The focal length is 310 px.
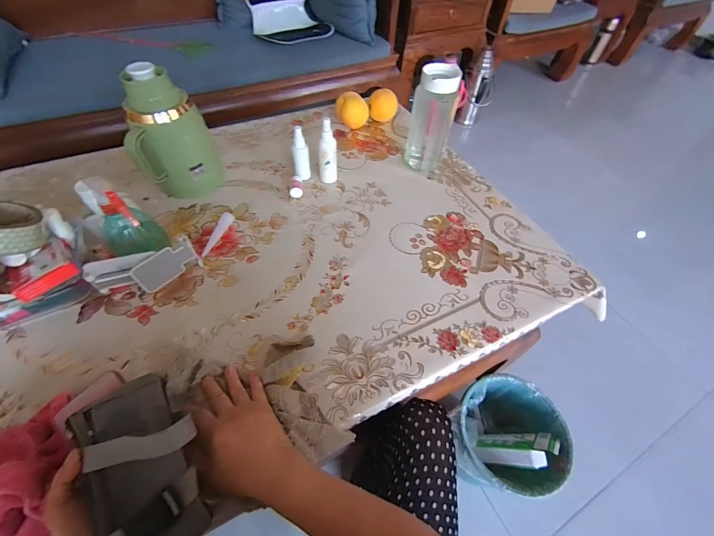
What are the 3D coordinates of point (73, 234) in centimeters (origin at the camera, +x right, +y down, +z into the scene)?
(-46.4, -5.5, 51.0)

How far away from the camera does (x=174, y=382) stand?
0.418 meters

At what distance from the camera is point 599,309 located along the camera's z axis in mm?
586

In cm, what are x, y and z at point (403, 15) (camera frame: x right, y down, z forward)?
(21.8, -117.7, 145.1)

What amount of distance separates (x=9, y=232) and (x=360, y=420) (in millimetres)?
530

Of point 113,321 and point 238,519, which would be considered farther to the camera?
point 238,519

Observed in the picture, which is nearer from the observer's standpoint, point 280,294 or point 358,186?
point 280,294

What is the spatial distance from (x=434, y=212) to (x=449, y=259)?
0.127 metres

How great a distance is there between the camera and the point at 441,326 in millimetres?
505

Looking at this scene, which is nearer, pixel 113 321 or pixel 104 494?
pixel 104 494

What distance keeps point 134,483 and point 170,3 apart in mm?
2154

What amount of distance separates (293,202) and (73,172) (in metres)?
0.505

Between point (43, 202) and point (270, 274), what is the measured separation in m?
0.558

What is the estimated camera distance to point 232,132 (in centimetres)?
82.6

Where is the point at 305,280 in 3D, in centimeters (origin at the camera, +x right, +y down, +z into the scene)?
(-9.0, 2.2, 55.0)

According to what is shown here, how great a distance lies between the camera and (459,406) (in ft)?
2.282

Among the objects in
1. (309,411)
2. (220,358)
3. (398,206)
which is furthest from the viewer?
(398,206)

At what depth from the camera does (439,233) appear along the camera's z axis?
625 mm

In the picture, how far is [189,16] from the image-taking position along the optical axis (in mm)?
1668

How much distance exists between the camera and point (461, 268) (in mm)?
578

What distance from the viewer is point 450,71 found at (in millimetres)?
600

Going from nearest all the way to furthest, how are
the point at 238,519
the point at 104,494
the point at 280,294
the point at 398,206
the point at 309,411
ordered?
the point at 104,494, the point at 309,411, the point at 280,294, the point at 398,206, the point at 238,519

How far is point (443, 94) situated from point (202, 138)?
1.591 feet
